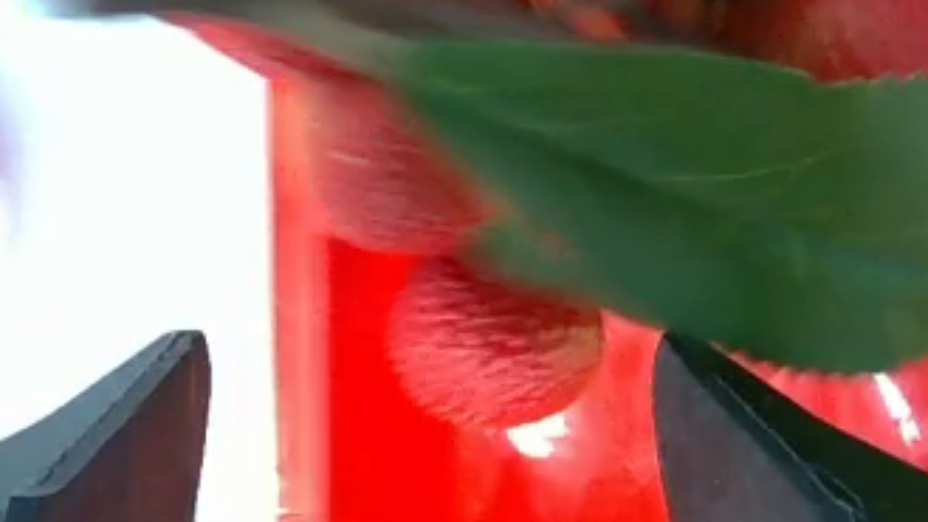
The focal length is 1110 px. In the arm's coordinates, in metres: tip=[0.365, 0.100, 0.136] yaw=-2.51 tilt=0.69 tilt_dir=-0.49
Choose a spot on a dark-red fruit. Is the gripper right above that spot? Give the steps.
Dark-red fruit: pixel (489, 356)
Where the gripper would land: (505, 277)
Offset right in the image ≈ -0.001 m
Offset up in the image ≈ -0.014 m
Image right, in the arm's axes = (cos(yaw), sin(yaw)) = (cos(-2.51), sin(-2.51)) = (-0.807, -0.590)
Image up, in the arm's axes = (-sin(yaw), cos(yaw)) = (0.590, -0.807)
Move = offset right · image right + offset up · image up = -0.001 · (-0.807, -0.590) + (-0.014) · (0.590, -0.807) = (-0.007, 0.012) m
Target = tip + move = (0.365, 0.100) + (-0.007, 0.012) = (0.358, 0.112) m
Distance to move = √((-0.007)² + 0.012²) = 0.014 m
Lined up (within 0.02 m)? 0.014 < 0.02, so yes
